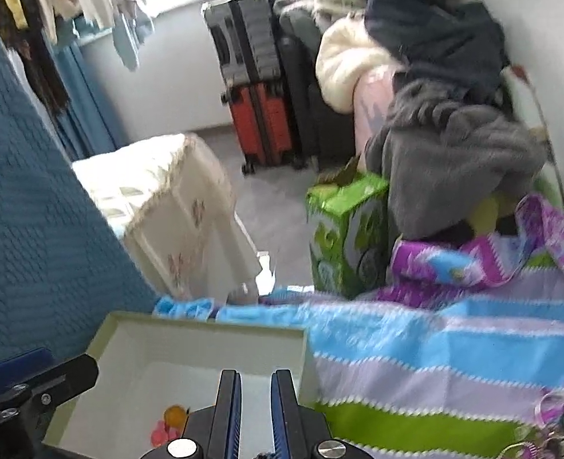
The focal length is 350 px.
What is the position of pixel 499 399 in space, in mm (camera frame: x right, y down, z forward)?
(249, 173, 304)

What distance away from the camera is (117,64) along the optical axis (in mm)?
1958

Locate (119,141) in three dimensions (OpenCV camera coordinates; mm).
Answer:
(-1119, -657, 2253)

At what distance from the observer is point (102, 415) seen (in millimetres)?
328

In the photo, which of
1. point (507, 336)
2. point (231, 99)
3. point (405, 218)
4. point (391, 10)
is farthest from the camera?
point (231, 99)

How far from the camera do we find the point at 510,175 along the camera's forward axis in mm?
522

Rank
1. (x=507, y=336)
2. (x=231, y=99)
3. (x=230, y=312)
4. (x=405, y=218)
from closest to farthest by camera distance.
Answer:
(x=507, y=336), (x=230, y=312), (x=405, y=218), (x=231, y=99)

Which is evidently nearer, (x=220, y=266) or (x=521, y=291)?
(x=521, y=291)

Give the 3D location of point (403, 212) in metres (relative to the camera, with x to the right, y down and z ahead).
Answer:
(0.251, -0.040, 0.698)

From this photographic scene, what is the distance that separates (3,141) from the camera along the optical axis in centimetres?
27.2

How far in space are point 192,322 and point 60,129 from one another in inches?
89.50

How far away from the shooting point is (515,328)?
1.223 feet

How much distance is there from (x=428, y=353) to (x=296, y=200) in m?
1.13

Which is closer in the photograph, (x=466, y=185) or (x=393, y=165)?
(x=466, y=185)

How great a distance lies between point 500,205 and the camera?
1.836 ft

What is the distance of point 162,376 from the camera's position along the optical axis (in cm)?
40.6

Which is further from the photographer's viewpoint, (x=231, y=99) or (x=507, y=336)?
(x=231, y=99)

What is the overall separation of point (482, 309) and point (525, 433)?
268 millimetres

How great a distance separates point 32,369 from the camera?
0.15m

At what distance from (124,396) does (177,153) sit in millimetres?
488

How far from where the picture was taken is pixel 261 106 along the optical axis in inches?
58.60

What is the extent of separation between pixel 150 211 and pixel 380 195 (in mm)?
513

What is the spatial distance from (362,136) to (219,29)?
29.96 inches
